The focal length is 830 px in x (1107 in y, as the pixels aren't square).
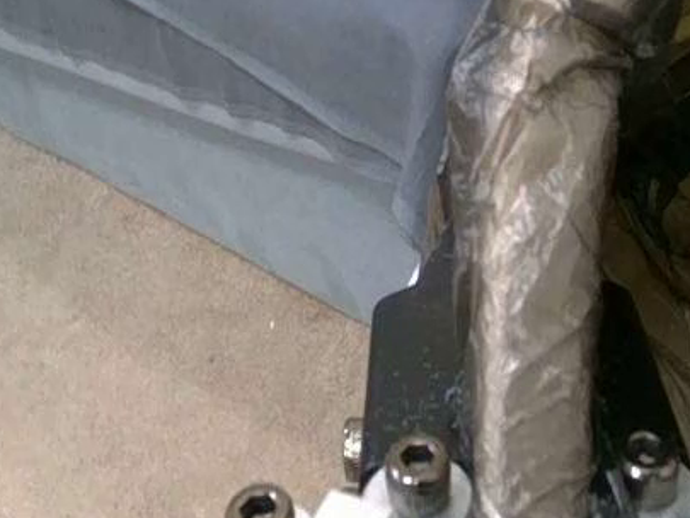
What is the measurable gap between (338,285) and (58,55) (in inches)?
12.33

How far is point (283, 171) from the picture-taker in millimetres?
640

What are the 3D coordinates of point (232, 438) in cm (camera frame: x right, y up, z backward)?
(-9.2, -11.1, -69.9)

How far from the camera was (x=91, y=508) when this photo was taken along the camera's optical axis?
71.2 cm

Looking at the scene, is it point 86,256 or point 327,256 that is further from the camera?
point 86,256

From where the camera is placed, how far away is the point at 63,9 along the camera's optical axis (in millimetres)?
720

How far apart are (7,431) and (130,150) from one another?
234 mm

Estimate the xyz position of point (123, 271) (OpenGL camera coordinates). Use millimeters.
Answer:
(-231, -10, -891)

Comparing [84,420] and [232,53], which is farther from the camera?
[84,420]

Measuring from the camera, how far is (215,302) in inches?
31.70

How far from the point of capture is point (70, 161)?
3.462 feet

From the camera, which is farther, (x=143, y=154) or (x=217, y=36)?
(x=143, y=154)

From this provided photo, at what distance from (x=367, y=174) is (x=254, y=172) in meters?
0.173

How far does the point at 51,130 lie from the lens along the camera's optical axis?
3.383ft

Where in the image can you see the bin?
(563, 143)

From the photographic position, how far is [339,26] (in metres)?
0.479

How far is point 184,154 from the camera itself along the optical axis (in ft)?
2.497

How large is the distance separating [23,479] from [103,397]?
83mm
